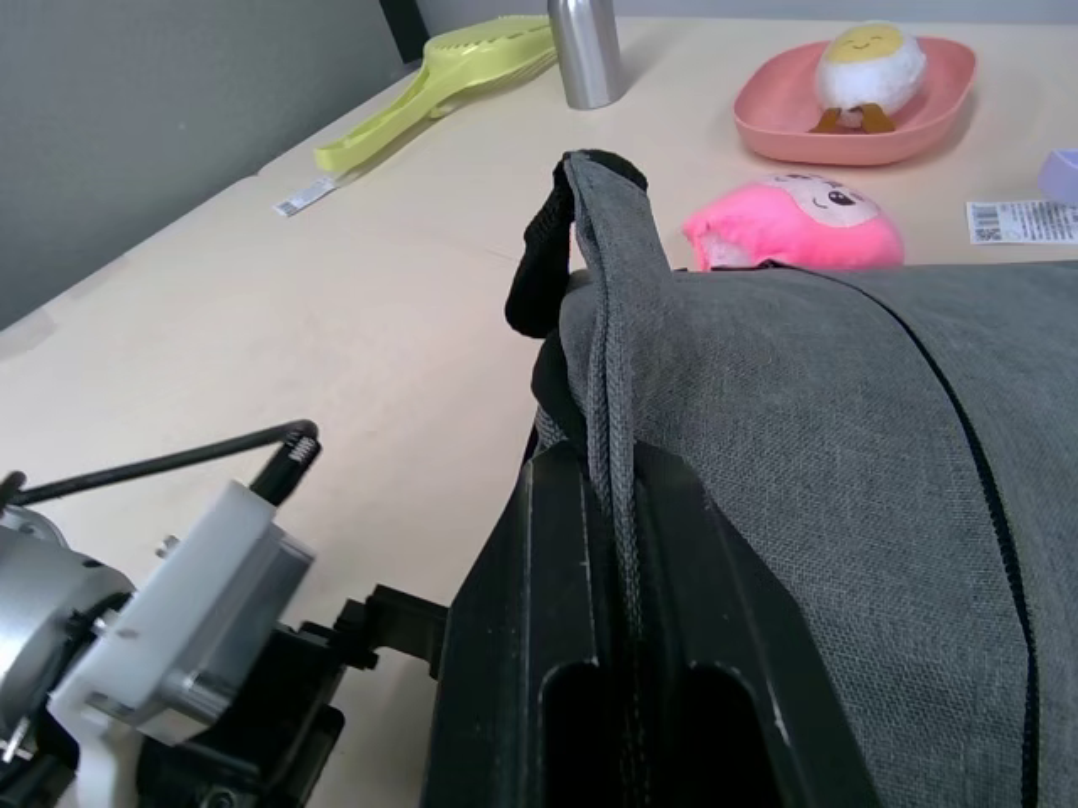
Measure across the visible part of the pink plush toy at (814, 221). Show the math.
Actual size ≈ 10.0 cm
Opposite edges: (684, 223), (890, 221)
Size in the image = √((890 - 684)² + (223 - 221)²) = 206 px
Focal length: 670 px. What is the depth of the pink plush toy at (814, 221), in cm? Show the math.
Distance = focal length × actual size / size in the image = 670 × 10.0 / 206 = 32.5 cm
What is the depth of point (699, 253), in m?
0.350
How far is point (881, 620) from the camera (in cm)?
9.4
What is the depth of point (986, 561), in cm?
10.2
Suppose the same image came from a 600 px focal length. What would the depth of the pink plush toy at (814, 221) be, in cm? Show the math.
Distance = focal length × actual size / size in the image = 600 × 10.0 / 206 = 29.1 cm
